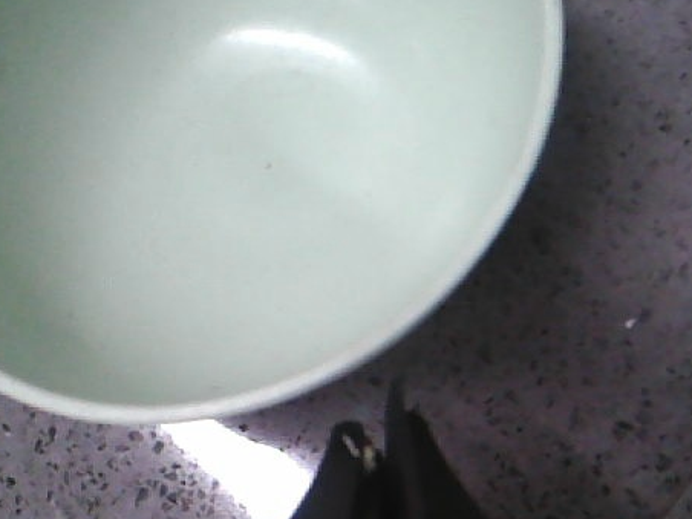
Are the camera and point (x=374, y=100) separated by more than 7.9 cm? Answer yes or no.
yes
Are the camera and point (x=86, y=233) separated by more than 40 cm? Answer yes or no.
no
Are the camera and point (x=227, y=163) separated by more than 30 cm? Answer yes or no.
no
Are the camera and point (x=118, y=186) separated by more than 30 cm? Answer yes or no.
no
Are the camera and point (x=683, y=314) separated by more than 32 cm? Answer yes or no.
no
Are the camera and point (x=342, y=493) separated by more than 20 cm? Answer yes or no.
no
